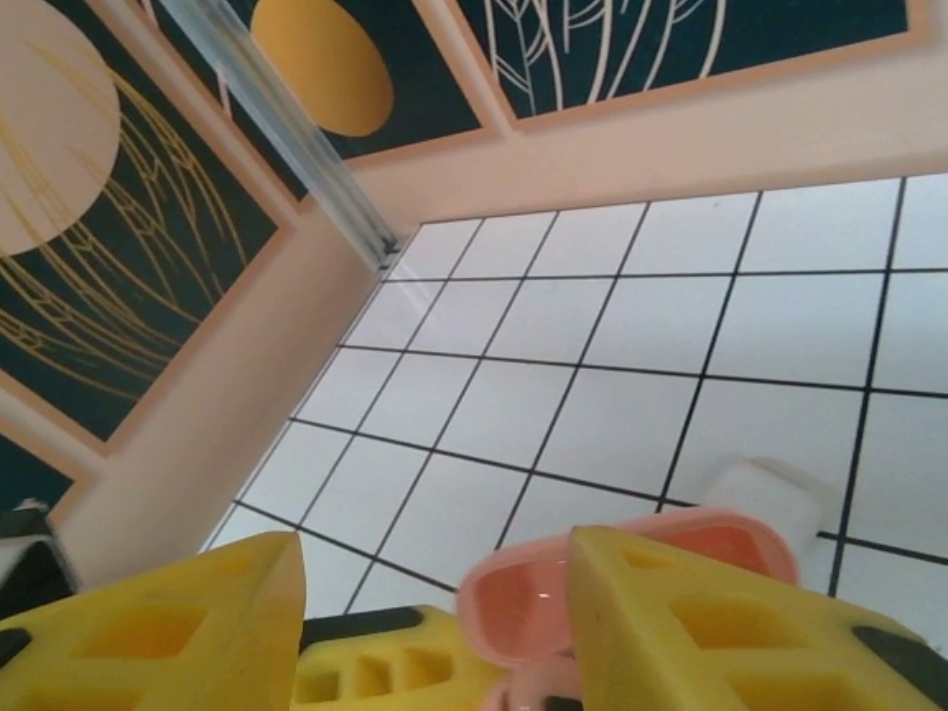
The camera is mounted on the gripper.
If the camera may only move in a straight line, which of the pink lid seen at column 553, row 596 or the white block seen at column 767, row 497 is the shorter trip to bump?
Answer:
The pink lid.
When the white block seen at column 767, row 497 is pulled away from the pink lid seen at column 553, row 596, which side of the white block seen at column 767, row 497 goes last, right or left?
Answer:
Left.
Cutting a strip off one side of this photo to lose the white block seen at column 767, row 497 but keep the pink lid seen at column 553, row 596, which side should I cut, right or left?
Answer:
Right.
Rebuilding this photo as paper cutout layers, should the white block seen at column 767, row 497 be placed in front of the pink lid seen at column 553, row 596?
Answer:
No.
